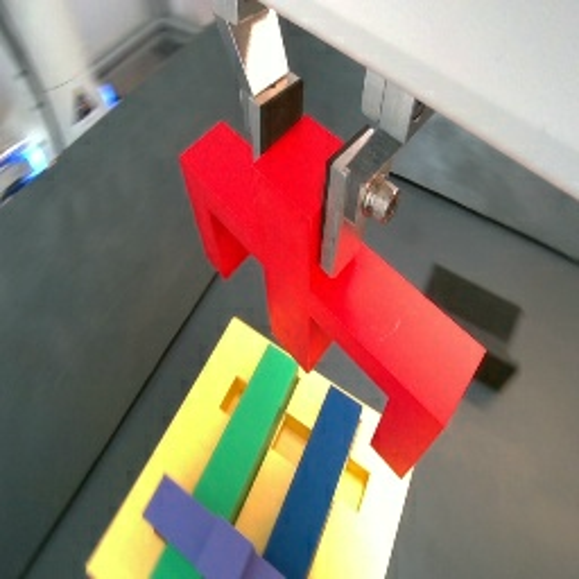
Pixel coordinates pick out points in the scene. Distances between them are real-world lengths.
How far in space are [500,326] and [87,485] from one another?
20.84 inches

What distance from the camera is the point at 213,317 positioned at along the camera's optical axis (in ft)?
1.608

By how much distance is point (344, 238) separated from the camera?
0.451ft

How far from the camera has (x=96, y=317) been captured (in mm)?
404

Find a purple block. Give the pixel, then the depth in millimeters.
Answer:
(215, 546), 249 millimeters

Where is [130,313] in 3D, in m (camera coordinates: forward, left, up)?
(0.430, 0.186, -0.019)

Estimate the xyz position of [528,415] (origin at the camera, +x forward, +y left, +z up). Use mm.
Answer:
(429, -301, -113)

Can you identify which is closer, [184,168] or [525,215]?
[184,168]

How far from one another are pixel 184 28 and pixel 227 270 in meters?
0.925

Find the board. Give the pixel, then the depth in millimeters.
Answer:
[163, 482], 299 millimeters

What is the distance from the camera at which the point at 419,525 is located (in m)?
0.373

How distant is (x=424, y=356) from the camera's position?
14.2 cm

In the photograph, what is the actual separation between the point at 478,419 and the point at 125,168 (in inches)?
19.29

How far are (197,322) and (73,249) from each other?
16.4 cm

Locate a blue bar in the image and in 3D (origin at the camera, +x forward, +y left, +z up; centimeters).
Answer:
[315,464], at (32.2, -3.0, -11.8)

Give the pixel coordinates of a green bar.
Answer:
(256,419)

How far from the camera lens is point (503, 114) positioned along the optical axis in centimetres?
6.2

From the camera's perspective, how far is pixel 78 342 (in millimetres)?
390

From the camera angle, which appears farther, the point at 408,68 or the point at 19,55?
the point at 19,55

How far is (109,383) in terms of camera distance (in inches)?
16.11

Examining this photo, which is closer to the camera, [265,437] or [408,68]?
[408,68]
